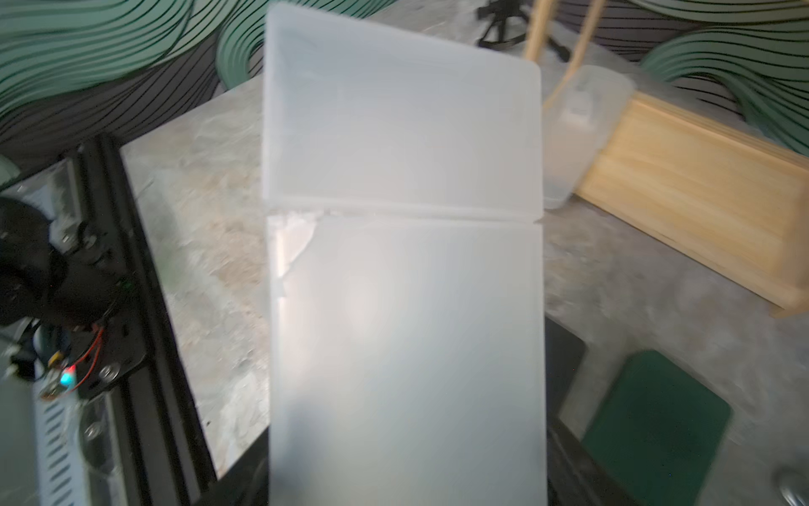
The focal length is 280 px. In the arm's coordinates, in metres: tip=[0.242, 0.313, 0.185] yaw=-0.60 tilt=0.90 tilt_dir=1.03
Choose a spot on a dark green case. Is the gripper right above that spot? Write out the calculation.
Dark green case: at (656, 420)
Spot straight below the gripper: (427, 398)
Error right in the picture: about 0.181 m
Error up in the picture: about -0.013 m
Picture right, in the arm's axes = (cos(yaw), sin(yaw)) = (cos(-0.60), sin(-0.60)) = (0.825, -0.565)
Picture up, in the arm's axes = (-sin(yaw), cos(yaw)) = (0.565, 0.825)
Move = error right * picture right + error up * picture up = 0.181 * (0.825, -0.565) + (-0.013) * (0.565, 0.825) = (0.142, -0.113) m
New position = tip + move = (0.242, 0.313) + (0.142, -0.113) = (0.384, 0.200) m
Length of the move = sqrt(0.142^2 + (-0.113)^2) = 0.181 m
Lined up (within 0.02 m)? 0.181 >= 0.02, so no
